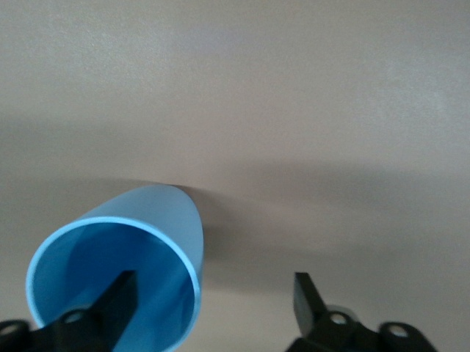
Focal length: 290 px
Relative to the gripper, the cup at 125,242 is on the left.
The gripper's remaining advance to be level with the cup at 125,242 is 2 in.
